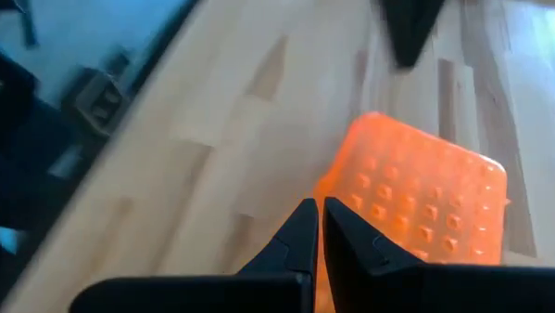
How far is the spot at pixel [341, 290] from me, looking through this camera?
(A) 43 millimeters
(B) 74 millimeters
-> B
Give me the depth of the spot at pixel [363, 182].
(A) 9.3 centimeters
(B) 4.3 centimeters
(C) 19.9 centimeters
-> C
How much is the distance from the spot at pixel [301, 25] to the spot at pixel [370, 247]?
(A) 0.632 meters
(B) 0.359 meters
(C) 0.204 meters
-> B
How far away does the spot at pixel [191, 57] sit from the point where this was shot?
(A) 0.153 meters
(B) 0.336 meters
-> B
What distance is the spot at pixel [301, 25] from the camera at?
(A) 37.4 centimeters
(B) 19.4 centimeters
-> A
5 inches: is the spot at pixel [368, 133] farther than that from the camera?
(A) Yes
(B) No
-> A
